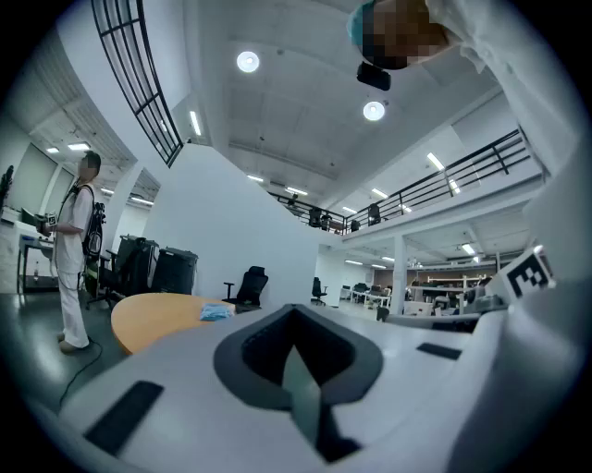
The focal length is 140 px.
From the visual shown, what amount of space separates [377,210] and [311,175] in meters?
3.649

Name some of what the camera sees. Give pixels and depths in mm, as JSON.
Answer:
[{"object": "packet", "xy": [216, 313], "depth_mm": 755}]

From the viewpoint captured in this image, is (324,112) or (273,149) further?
(273,149)

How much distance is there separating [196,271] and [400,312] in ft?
13.660

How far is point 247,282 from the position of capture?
95.63 inches

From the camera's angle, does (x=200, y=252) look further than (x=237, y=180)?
No

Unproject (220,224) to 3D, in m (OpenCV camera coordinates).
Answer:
(-1.473, -0.248, 2.528)

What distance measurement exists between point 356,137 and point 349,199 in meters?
3.399

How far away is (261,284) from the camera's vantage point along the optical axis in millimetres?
2394

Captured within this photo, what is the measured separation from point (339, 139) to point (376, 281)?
7873 millimetres

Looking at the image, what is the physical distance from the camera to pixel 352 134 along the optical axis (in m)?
3.998

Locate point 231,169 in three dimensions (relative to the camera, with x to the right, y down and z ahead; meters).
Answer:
(-1.437, -1.506, 2.783)

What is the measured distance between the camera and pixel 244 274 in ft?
8.261

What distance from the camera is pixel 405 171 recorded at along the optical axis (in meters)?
4.469

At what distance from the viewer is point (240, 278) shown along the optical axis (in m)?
2.495

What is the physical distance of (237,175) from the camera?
110.37 inches

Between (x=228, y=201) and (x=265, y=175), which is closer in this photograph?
(x=228, y=201)

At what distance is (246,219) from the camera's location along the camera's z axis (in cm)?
272.3
